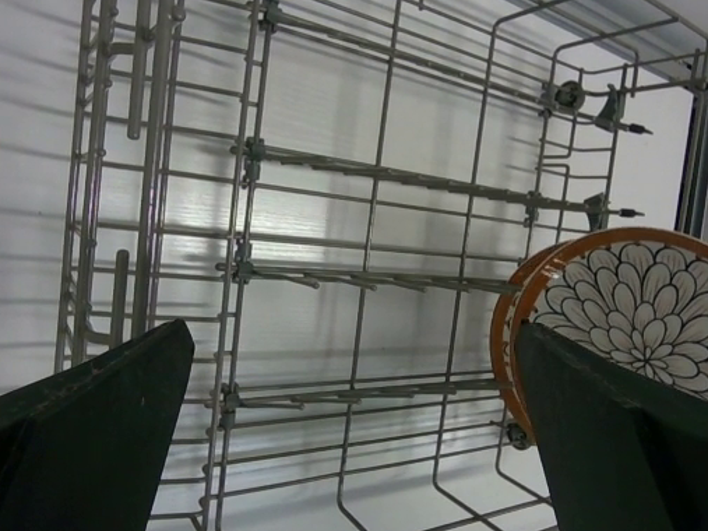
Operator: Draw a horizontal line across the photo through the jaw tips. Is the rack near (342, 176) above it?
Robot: Yep.
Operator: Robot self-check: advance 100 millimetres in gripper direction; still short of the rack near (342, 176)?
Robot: Yep.
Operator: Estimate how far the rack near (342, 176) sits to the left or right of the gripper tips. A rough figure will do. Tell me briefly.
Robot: My estimate is 19 millimetres to the left.
